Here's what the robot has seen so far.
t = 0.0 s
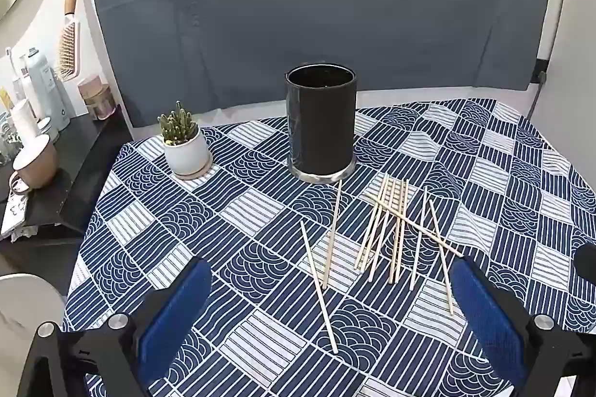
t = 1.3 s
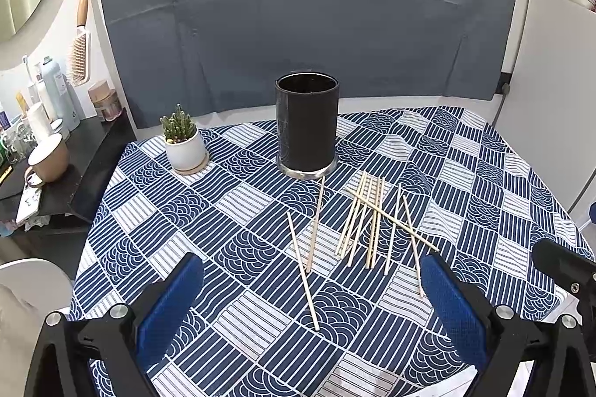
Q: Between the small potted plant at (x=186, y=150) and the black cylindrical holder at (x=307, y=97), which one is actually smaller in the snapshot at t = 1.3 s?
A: The small potted plant.
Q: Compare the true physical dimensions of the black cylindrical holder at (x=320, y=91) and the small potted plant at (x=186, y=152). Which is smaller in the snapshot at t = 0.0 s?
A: The small potted plant.
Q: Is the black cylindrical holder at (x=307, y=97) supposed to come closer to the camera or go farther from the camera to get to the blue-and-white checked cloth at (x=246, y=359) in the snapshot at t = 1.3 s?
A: Closer.
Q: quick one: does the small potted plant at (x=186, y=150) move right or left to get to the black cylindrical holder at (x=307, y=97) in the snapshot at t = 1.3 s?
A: Right.
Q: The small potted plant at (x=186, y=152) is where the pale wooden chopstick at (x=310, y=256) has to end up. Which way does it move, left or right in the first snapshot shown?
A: Left.
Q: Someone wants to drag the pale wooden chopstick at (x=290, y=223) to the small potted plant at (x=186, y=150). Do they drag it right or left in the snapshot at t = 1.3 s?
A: Left.
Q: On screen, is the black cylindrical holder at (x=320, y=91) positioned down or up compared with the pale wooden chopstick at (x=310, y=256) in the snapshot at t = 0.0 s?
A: Up.
